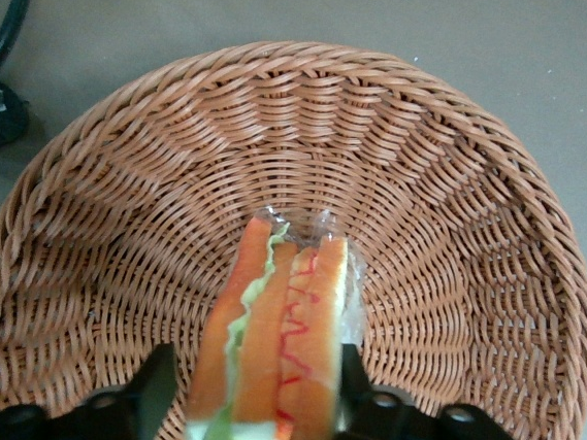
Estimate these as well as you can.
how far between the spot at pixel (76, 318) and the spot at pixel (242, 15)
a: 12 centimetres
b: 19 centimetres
b: 19 centimetres
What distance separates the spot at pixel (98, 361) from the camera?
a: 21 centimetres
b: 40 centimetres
a: 21 centimetres
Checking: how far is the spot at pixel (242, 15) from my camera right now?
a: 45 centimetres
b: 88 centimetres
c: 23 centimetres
c: 23 centimetres
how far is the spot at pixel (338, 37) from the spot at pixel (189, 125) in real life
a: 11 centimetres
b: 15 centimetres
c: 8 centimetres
a: 11 centimetres
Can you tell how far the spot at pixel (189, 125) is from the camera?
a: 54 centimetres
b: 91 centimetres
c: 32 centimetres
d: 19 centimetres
d: 19 centimetres
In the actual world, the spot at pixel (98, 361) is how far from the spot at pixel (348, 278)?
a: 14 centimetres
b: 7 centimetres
a: 14 centimetres
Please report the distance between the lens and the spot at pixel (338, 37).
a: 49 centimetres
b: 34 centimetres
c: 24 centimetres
c: 24 centimetres
